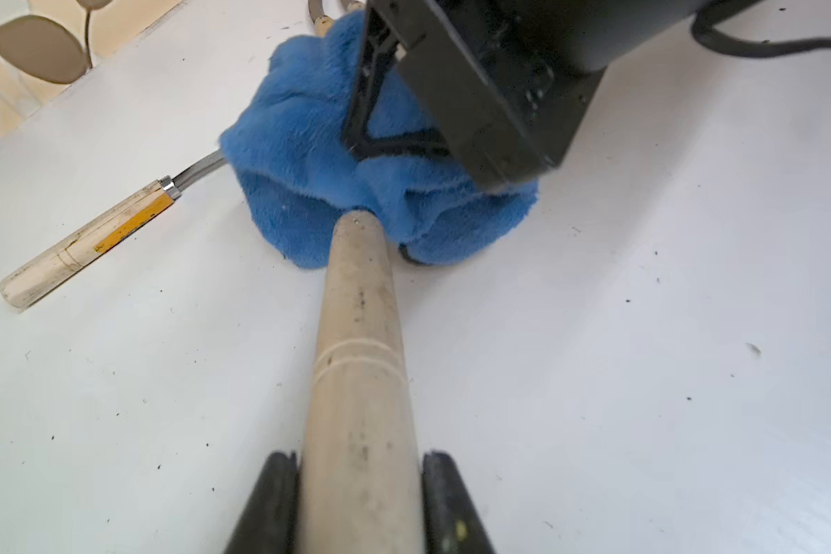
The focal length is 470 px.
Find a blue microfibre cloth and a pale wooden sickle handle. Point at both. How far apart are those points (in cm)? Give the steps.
Blue microfibre cloth: pixel (299, 174), depth ≈ 23.2 cm
Pale wooden sickle handle: pixel (52, 268), depth ≈ 34.4 cm
Gap in the image plane ≈ 20.5 cm
Depth gap = 34.4 - 23.2 = 11.2 cm
Distance = √(gap in the image plane² + depth gap²) = √(20.5² + 11.2²) = 23.4 cm
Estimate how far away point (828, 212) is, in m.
0.22
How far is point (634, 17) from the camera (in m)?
0.13
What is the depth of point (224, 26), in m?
0.53
